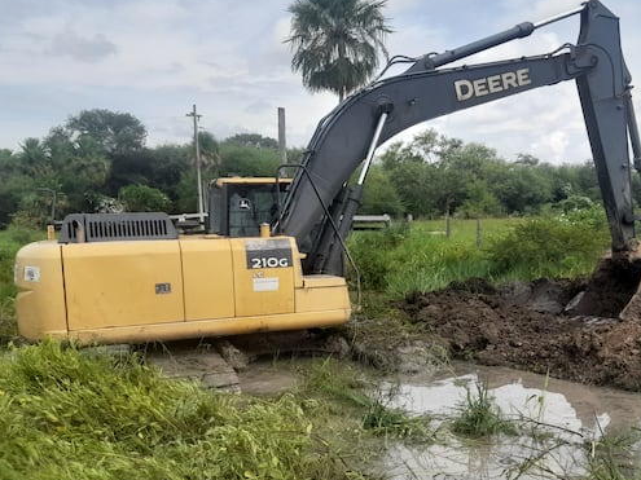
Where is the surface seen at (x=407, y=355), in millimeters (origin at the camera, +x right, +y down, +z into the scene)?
(887, 1176, 7281)

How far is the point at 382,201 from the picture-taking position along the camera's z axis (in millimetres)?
34848

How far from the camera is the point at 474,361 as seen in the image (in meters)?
7.29

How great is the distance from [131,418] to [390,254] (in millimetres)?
9035

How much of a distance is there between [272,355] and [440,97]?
11.0 feet

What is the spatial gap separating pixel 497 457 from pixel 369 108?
4.30 m

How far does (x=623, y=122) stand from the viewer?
8.43 meters

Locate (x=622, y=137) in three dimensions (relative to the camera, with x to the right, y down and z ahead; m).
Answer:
(3.59, -1.22, 8.44)

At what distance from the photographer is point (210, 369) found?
6352mm

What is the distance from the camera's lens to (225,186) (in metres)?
7.85

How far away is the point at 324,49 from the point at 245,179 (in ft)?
64.8

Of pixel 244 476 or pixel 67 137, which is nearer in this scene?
pixel 244 476

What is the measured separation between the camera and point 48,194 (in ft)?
111

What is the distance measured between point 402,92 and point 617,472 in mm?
4901

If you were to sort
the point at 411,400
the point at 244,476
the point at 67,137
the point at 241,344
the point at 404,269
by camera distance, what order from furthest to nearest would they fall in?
the point at 67,137 > the point at 404,269 > the point at 241,344 > the point at 411,400 > the point at 244,476

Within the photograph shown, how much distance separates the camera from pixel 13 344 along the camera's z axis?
636 cm

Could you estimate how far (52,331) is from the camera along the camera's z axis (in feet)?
19.7

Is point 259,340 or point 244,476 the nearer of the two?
point 244,476

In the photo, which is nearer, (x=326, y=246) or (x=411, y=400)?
(x=411, y=400)

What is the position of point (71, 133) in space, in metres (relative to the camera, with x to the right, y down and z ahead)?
(-15.10, -6.43, 45.34)

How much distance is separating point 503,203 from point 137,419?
130 feet

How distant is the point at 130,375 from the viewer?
512 centimetres

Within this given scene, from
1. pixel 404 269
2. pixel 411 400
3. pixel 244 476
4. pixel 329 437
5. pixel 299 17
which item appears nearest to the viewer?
pixel 244 476
